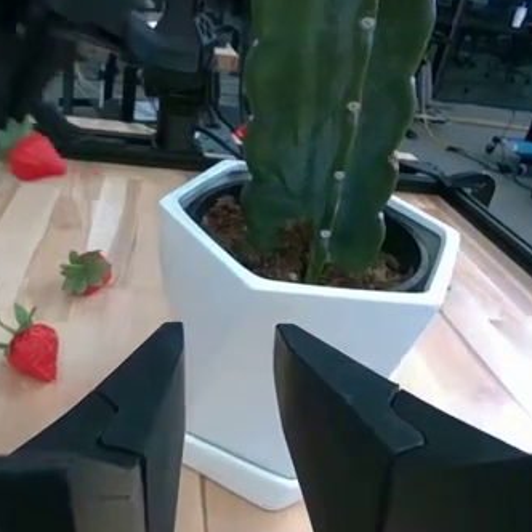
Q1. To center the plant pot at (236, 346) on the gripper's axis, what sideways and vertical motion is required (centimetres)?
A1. right by 0.7 and down by 5.4

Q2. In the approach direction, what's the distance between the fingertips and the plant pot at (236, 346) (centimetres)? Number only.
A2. 9.3

